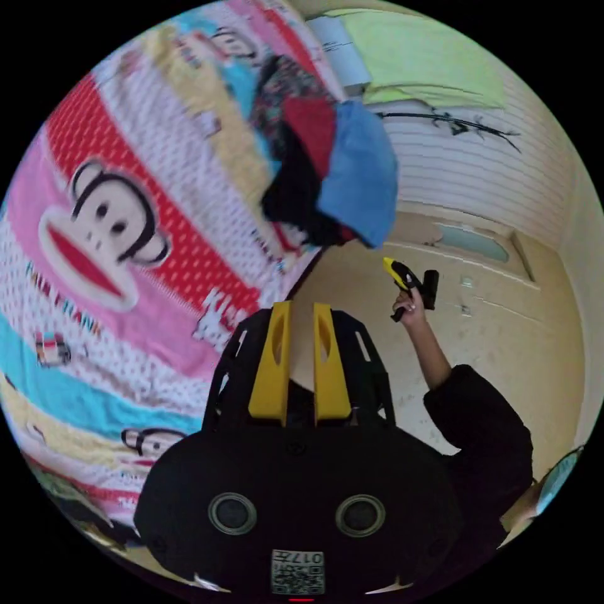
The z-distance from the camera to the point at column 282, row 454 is 43 mm.
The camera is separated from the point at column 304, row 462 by 41 mm.
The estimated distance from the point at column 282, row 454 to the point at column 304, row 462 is 7 mm.
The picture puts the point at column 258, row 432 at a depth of 49 mm.
